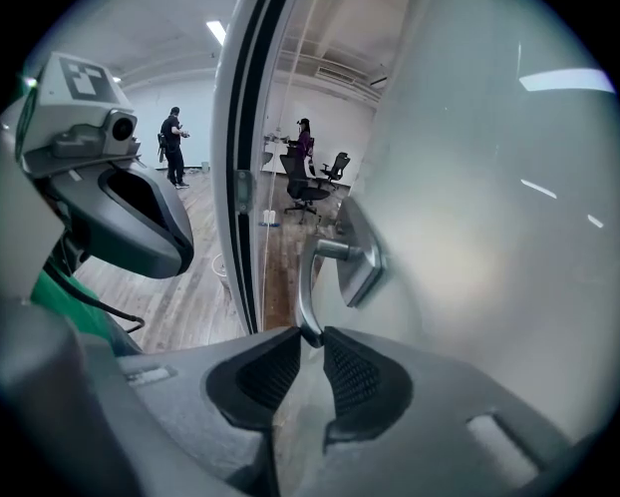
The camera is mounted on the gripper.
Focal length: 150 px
Input: how far away is the office chair near 304,190 from the camera in this shot
A rough figure will do. Don't use digits. If it isn't there, say "none".
Output: Two hundred four centimetres.
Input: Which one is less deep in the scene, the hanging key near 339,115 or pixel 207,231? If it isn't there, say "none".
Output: none
